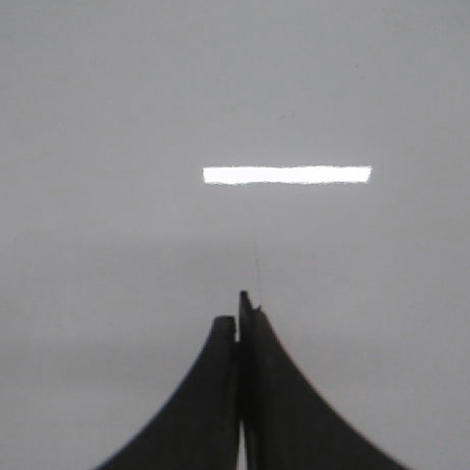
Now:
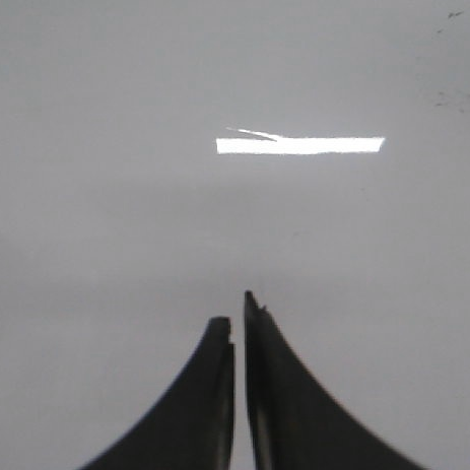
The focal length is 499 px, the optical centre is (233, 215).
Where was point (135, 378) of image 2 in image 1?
[98, 288]
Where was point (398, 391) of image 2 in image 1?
[401, 296]
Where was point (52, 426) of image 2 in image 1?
out of view
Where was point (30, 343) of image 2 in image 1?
out of view
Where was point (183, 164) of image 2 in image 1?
[154, 39]
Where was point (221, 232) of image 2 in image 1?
[198, 116]
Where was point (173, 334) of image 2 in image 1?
[142, 235]
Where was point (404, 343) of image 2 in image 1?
[406, 240]
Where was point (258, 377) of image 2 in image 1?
on the gripper
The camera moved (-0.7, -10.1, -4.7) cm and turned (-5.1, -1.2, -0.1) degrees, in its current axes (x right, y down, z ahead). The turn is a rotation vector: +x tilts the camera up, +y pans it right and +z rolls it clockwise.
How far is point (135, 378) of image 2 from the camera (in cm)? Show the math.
In image 1: (98, 288)
Lens distortion: small
Corrected for the turn = (98, 288) rotated by (5.1, 1.2, 0.1) degrees = (110, 243)
Shift in y = 243 − 378 = -135 px
Pixels from centre = 243 − 215 = 28 px
Depth = (focal length × move down − pixels from centre × move ahead) / shift = (499 × (-10.1) − 28 × (-4.7)) / (-135) = (-5039.9 − (-131.6)) / (-135) = -4908.3 / (-135) = 36.4 cm
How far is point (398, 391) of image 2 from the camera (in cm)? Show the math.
In image 1: (401, 296)
Lens distortion: small
Corrected for the turn = (401, 296) rotated by (5.1, 1.2, 0.1) degrees = (411, 252)
Shift in y = 252 − 391 = -139 px
Pixels from centre = 252 − 215 = 37 px
Depth = (focal length × move down − pixels from centre × move ahead) / shift = (499 × (-10.1) − 37 × (-4.7)) / (-139) = (-5039.9 − (-173.9)) / (-139) = -4866 / (-139) = 35.0 cm
